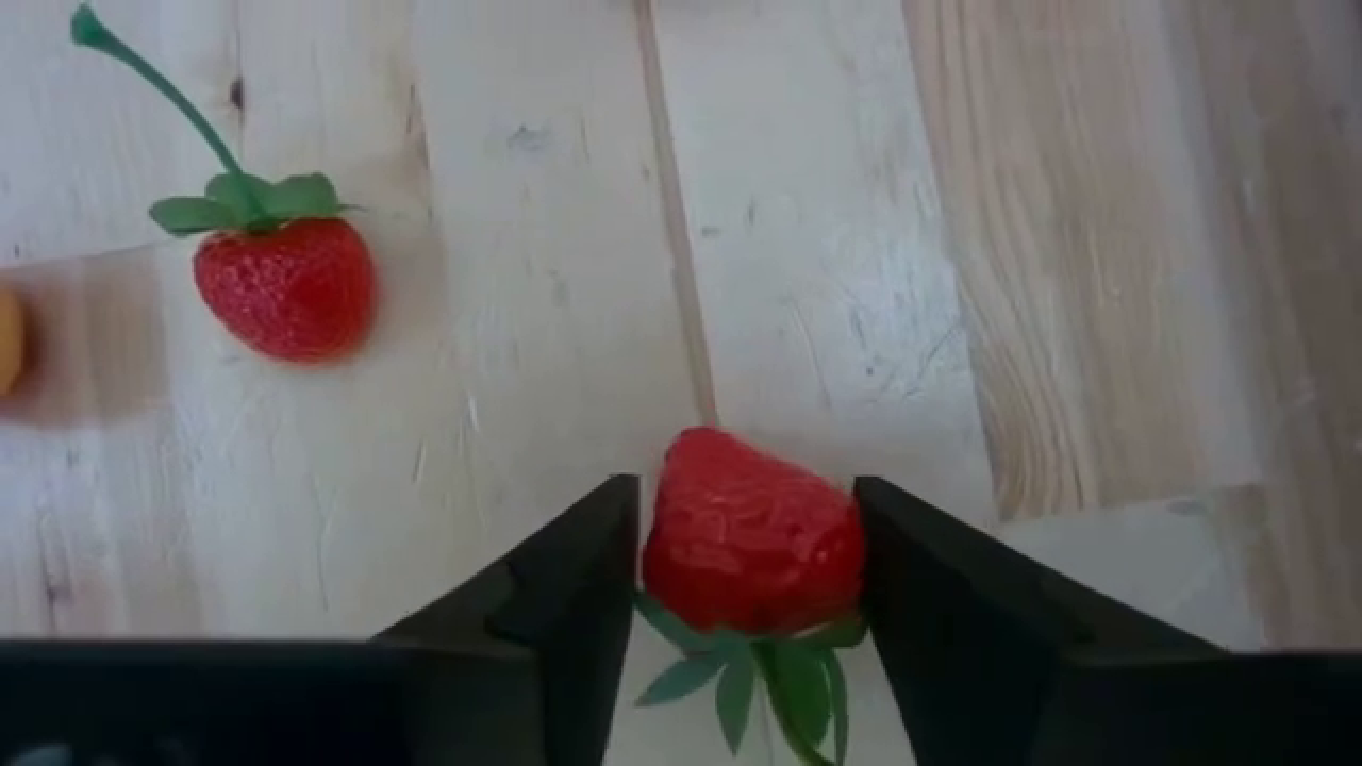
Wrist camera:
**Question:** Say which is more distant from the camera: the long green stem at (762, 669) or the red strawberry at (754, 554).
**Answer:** the long green stem

